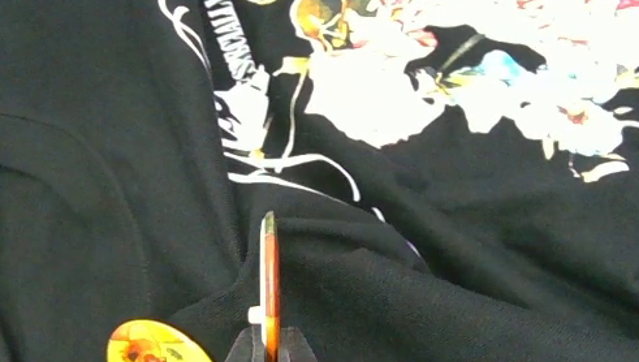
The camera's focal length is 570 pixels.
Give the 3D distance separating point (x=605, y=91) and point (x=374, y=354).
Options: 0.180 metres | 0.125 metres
0.125 metres
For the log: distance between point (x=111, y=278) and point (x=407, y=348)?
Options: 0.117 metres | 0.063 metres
0.117 metres
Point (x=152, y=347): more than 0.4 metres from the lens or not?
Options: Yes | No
No
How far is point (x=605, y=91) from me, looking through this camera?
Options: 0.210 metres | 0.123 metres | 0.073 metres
0.210 metres
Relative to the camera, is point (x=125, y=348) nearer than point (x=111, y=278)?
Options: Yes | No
Yes
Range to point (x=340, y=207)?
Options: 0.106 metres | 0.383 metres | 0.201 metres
0.201 metres
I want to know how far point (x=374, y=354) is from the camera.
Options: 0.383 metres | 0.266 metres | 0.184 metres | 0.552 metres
0.184 metres
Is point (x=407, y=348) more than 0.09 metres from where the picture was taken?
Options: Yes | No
Yes
